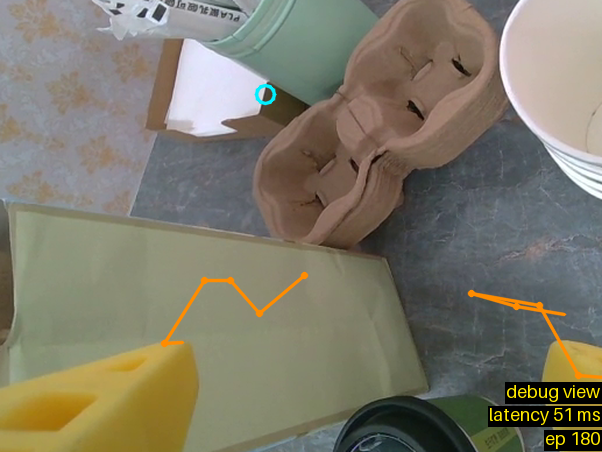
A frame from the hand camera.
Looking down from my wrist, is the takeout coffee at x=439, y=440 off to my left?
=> No.
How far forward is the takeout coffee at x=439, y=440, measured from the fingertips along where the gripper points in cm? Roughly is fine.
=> 7 centimeters.
